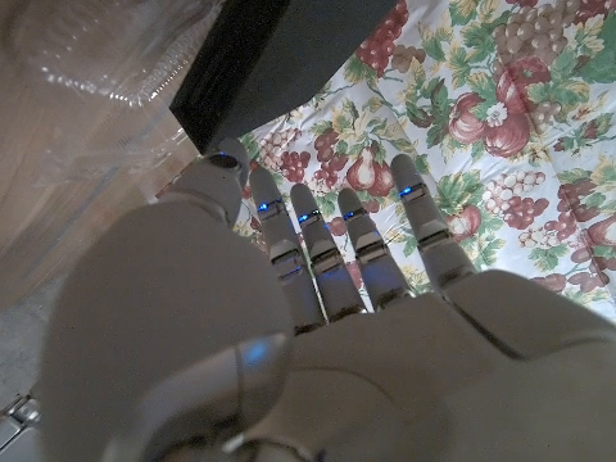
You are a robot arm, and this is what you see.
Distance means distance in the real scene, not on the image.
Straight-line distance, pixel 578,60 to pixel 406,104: nine inches.
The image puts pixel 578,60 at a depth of sixteen inches.
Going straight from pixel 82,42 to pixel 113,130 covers five inches.
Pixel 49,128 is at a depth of seven inches.
